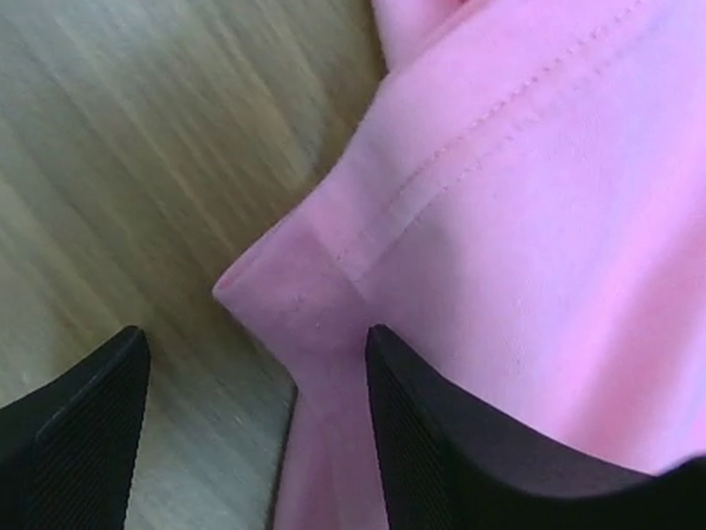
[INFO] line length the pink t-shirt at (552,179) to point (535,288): 1 inch
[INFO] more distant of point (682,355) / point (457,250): Point (682,355)
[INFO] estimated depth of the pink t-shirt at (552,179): 6 inches
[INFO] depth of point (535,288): 6 inches
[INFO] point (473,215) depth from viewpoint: 5 inches
